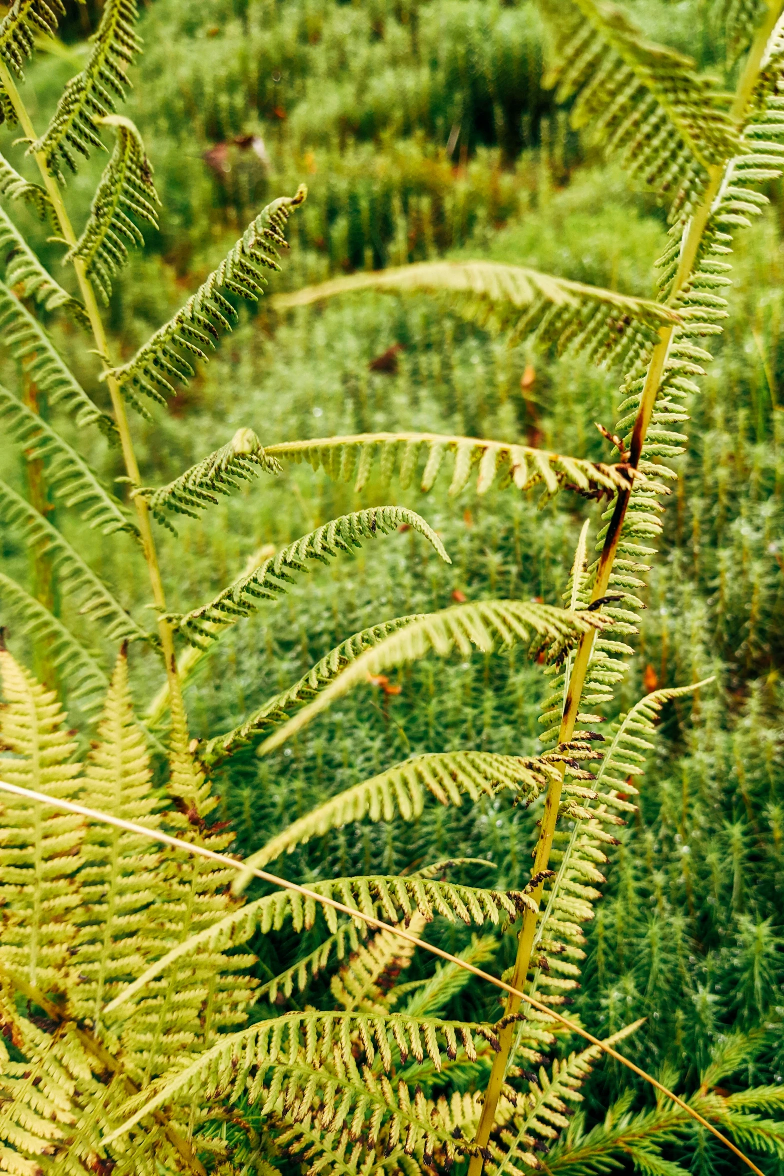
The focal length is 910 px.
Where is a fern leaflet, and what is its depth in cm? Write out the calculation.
Pixel: (516, 304)
Edges: (276, 297), (671, 321)
Size in the image = sqrt((671 - 276)**2 + (321 - 297)**2) = 396 px
True size ~ 9.0 cm
Depth = focal length * true size / size in the image = 910 * 9.0 / 396 = 20.7 cm
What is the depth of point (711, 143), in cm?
20.7
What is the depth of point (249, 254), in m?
0.280
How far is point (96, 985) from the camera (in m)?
0.277
